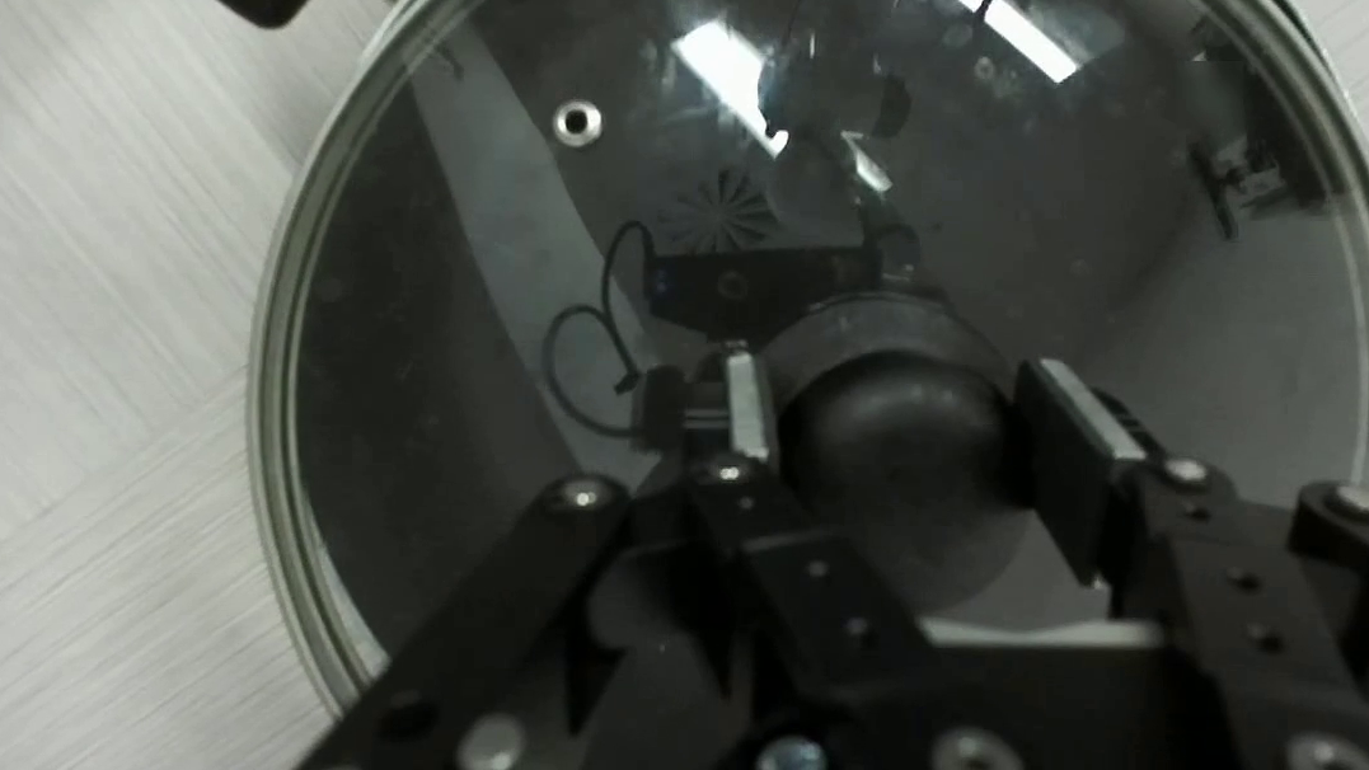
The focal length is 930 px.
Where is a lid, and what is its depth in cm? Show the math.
Location: (777, 85)
Opposite edges: (261, 323), (1343, 105)
Span in pixels = √((1343 − 261)² + (323 − 105)²) = 1104 px
Real span ≈ 24.9 cm
Distance = focal length × real span ÷ span in pixels = 930 × 24.9 ÷ 1104 = 21.0 cm
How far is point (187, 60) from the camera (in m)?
0.288
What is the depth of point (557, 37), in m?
0.202
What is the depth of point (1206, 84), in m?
0.210
